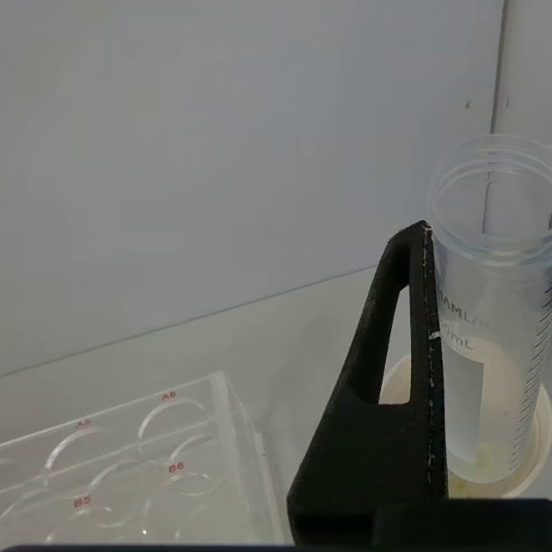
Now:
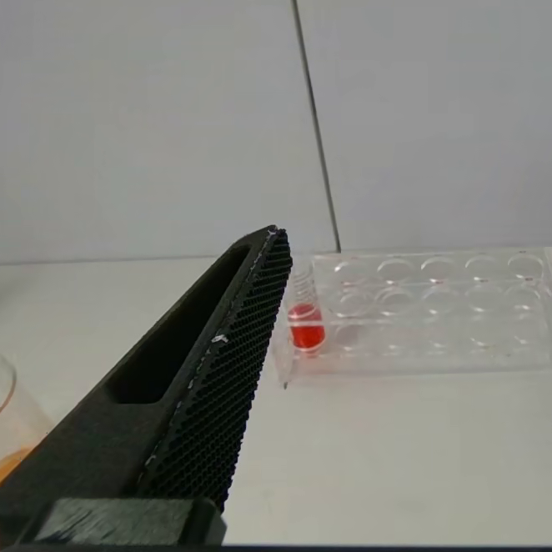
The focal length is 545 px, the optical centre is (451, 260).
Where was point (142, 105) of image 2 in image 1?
out of view
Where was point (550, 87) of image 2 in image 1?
[152, 78]
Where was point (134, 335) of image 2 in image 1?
out of view
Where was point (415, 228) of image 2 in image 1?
[14, 346]
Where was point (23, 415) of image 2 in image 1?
out of view
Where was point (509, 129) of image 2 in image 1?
[104, 163]
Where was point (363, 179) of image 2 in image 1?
out of view
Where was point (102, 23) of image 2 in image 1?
out of view
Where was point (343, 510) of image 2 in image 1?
out of view
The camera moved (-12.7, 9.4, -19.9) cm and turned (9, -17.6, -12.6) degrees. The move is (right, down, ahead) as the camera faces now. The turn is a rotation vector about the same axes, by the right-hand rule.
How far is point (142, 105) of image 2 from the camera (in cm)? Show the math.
Match in image 1: out of view, so can't triangulate
Depth by eye ~ 48.1 cm
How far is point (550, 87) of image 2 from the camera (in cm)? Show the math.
Match in image 1: (152, 78)
Lens distortion: small
With the camera's turn undone = (152, 78) rotated by (-9, 17.6, 12.6) degrees = (381, 147)
Shift in x = 381 - 550 = -169 px
Pixels from centre = 381 - 451 = -70 px
Depth = (focal length * move right - pixels from centre * move ahead) / shift = (545 * (-12.7) - (-70) * (-19.9)) / (-169) = (-6921.5 - 1393) / (-169) = -8314.5 / (-169) = 49.2 cm
